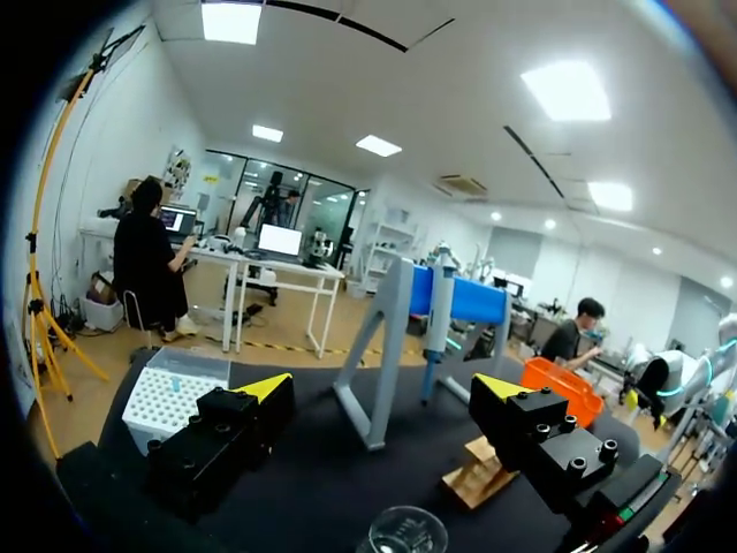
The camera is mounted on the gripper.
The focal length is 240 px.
estimated depth of pixel (346,236) (meters) = 6.04
pixel (516,134) ↔ the pipette at (437,336) distance (meters) = 2.67
pixel (346,236) distance from pixel (447,209) (meters) = 2.60
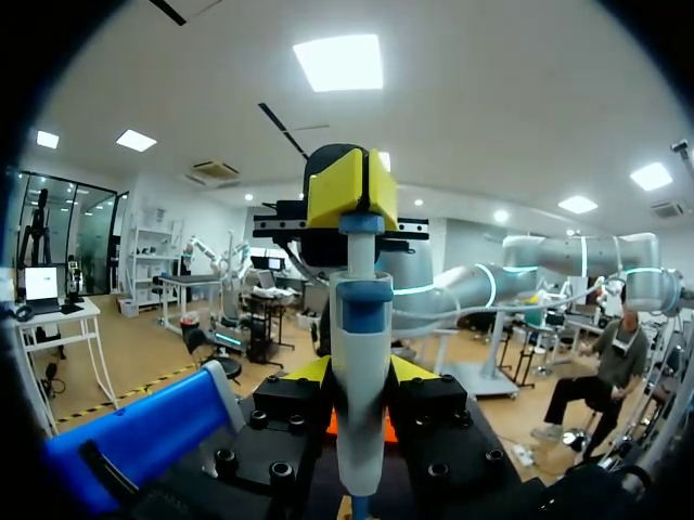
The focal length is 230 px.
estimated depth of pixel (215,142) (meters) = 2.25
pixel (463,131) ↔ pixel (354,118) distance (meters) = 1.14
pixel (472,351) distance from pixel (482,103) (meters) = 3.40
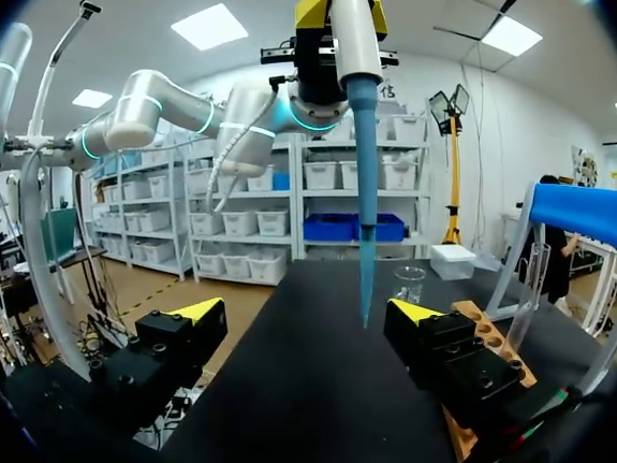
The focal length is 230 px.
estimated depth of pixel (421,44) (meters) = 1.62
pixel (132,123) ↔ pixel (273,43) distance (meters) = 2.38
pixel (306,211) distance from pixel (196,216) (meters) = 1.13
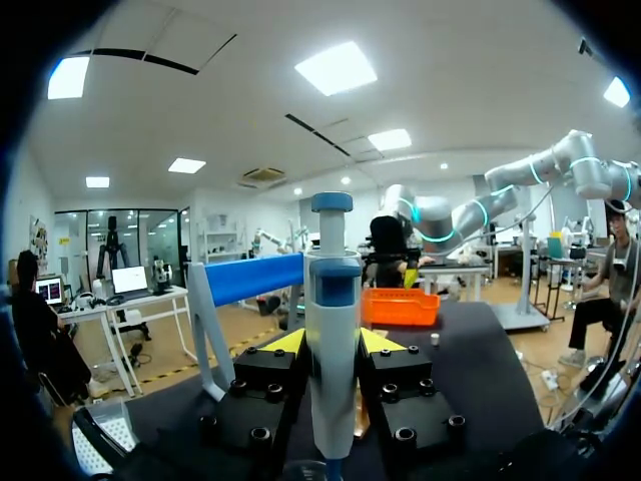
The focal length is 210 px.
estimated depth of the pipette at (333,302) (meters) = 0.09
the pipette at (333,302) ↔ pixel (463,181) distance (meters) = 5.85
pixel (260,324) distance from pixel (398,207) (meters) = 2.72
